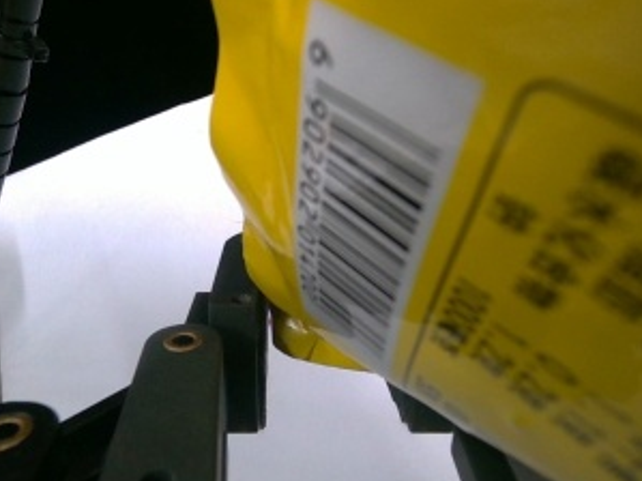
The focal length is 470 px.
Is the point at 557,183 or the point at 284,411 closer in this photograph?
the point at 557,183

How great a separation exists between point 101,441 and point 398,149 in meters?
0.061

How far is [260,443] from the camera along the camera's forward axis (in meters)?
0.201

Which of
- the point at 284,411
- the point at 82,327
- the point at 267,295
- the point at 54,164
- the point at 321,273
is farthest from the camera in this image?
the point at 54,164

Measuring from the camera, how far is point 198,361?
6.8 cm

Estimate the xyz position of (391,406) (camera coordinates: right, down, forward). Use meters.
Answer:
(0.030, 0.073, 0.206)

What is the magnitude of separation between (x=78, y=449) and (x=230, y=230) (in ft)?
0.772

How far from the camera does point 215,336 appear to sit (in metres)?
0.075

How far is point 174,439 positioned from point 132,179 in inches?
13.02

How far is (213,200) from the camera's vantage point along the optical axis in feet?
1.051

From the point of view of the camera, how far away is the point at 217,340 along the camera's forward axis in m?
0.074

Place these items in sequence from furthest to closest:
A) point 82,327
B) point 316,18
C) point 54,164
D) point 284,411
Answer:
point 54,164 > point 82,327 > point 284,411 > point 316,18

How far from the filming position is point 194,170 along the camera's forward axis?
34.7cm

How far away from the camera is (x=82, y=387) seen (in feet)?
0.754

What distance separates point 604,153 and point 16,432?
0.076 metres

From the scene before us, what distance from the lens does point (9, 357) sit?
24.9 cm

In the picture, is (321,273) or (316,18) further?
(321,273)

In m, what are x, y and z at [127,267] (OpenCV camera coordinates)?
(-0.122, 0.017, 0.286)

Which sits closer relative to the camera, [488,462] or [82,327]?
[488,462]

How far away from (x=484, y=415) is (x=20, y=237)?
0.355 meters

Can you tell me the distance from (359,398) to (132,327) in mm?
132

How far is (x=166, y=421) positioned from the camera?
0.057m

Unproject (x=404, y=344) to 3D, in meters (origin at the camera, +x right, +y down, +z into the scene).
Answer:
(0.011, 0.014, 0.062)
